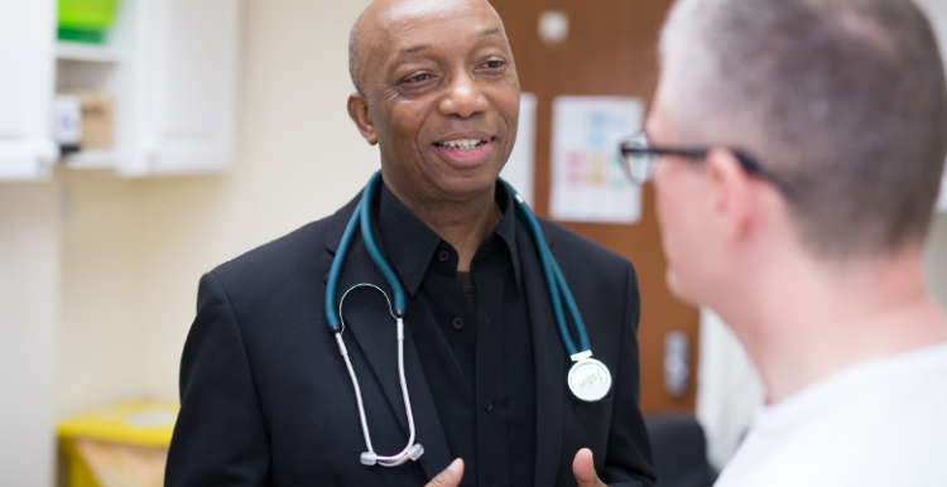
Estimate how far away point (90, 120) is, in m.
2.572
